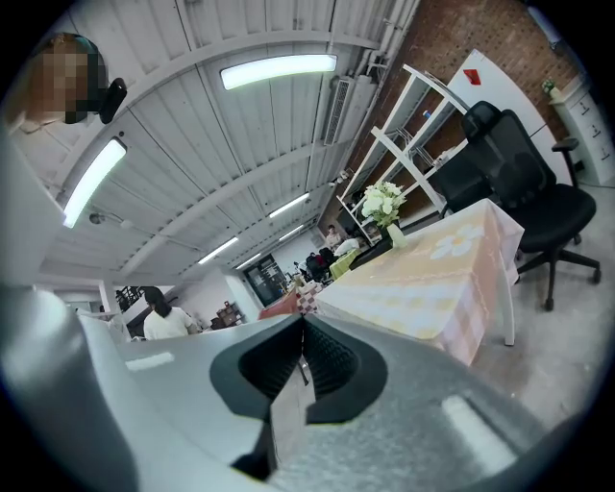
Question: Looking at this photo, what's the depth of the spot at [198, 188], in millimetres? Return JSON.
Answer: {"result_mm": 1983}

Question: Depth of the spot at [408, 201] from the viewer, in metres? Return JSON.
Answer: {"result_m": 2.435}

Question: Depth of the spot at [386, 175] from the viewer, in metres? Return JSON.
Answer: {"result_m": 2.023}

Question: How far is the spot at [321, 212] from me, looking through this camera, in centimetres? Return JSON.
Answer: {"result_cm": 596.3}

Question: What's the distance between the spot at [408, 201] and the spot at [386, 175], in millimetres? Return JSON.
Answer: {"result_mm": 878}

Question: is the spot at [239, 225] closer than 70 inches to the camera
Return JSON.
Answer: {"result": false}

